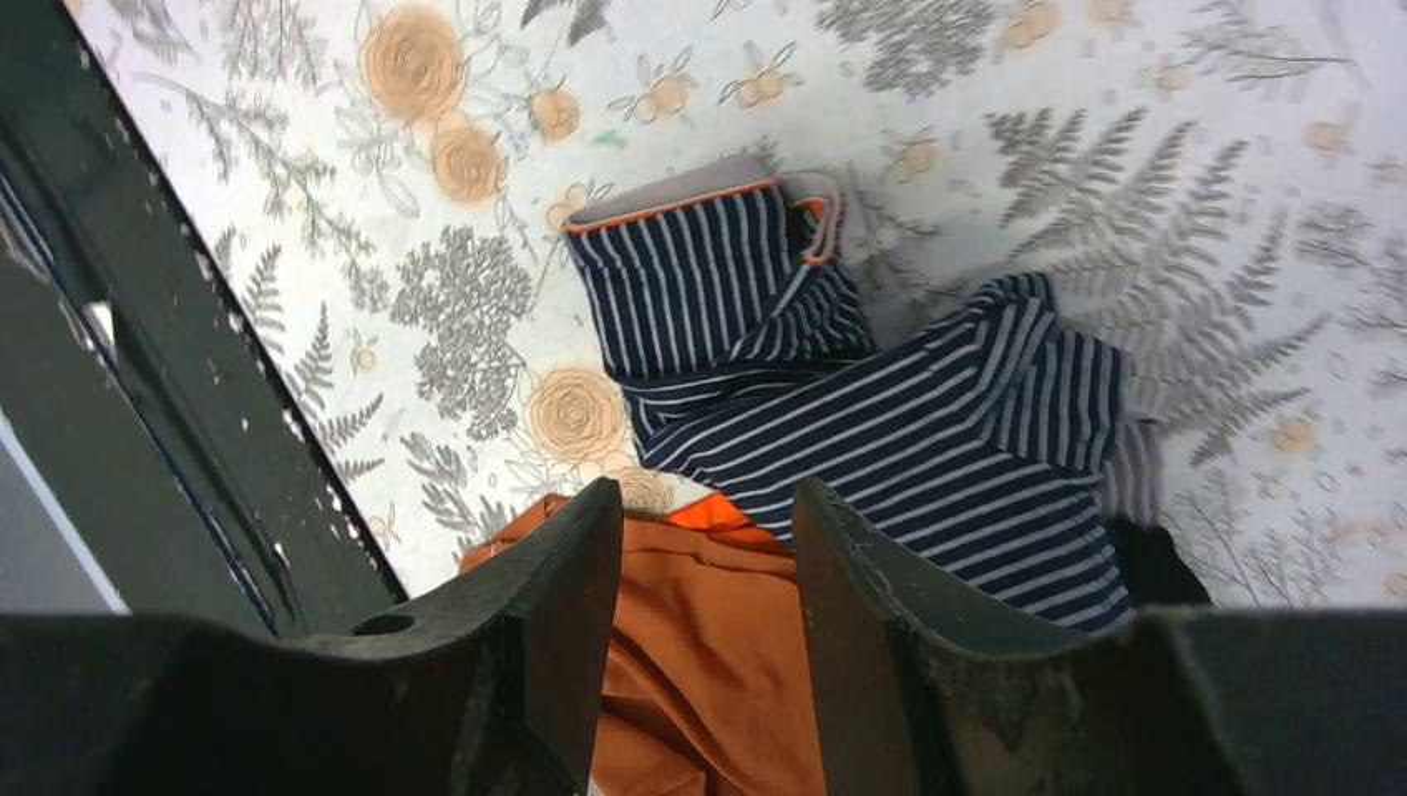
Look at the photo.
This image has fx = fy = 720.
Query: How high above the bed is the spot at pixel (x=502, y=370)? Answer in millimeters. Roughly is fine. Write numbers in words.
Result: zero millimetres
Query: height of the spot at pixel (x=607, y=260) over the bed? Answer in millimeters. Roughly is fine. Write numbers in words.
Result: twenty millimetres
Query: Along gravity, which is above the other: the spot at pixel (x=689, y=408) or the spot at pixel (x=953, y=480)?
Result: the spot at pixel (x=953, y=480)
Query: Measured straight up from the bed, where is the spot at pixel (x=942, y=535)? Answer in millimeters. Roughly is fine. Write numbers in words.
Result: sixty-two millimetres
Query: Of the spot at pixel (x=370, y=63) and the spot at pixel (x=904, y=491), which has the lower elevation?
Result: the spot at pixel (x=370, y=63)
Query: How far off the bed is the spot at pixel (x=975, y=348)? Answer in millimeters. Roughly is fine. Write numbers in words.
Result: fifty-six millimetres
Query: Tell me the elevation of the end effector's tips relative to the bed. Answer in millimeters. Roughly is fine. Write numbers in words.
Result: one hundred thirty-eight millimetres
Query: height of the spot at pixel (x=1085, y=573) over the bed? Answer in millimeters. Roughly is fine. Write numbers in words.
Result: fifty-nine millimetres
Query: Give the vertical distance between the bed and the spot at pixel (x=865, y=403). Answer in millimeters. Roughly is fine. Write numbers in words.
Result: fifty-six millimetres
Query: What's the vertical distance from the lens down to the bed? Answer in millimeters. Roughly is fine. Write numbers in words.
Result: two hundred eighty millimetres
